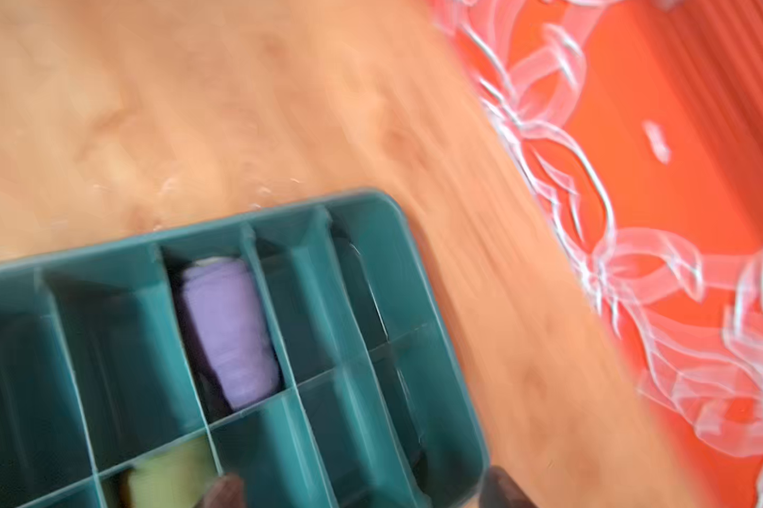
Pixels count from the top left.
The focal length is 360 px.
Which side of the purple roll would you tap to send it toward the middle of the picture, right or left? -> Left.
If the robot shifts sideways to the camera's right, does it go away from or toward the teal divided tray seen at (39, 382)? -> Away from.
Of the gripper's right or left sides in the wrist camera view, which one has the purple roll? -> Left.
